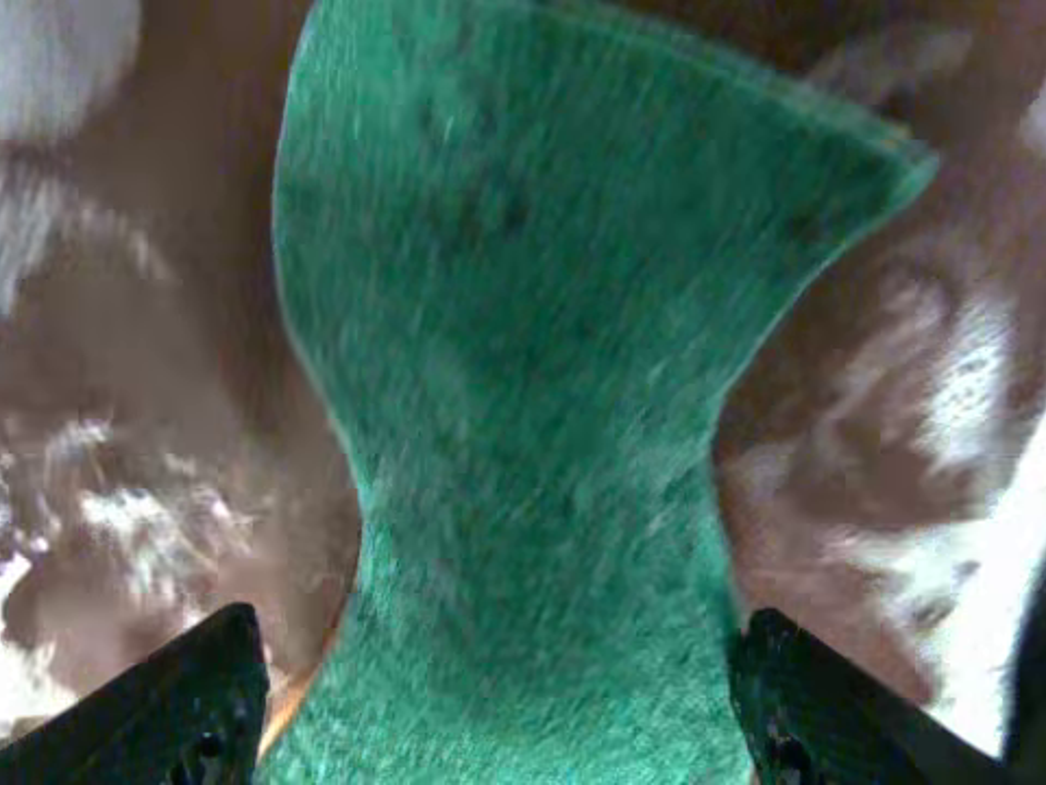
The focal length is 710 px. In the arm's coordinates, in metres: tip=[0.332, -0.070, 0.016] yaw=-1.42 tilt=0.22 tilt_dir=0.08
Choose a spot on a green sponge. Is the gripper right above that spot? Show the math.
Green sponge: pixel (530, 415)
Spot straight below the gripper: (496, 608)
Offset right in the picture ~ 0.004 m
Offset up in the picture ~ 0.029 m
Picture right, in the arm's axes = (cos(yaw), sin(yaw)) = (cos(-1.42), sin(-1.42)) = (0.150, -0.989)
Picture up, in the arm's axes = (-sin(yaw), cos(yaw)) = (0.989, 0.150)
Move = offset right * picture right + offset up * picture up = 0.004 * (0.150, -0.989) + 0.029 * (0.989, 0.150) = (0.029, 0.000) m
Goal = tip + move = (0.332, -0.070) + (0.029, 0.000) = (0.361, -0.070) m
Length of the move = sqrt(0.029**2 + 0.000**2) = 0.029 m
Lined up (within 0.02 m)? 0.029 >= 0.02, so no
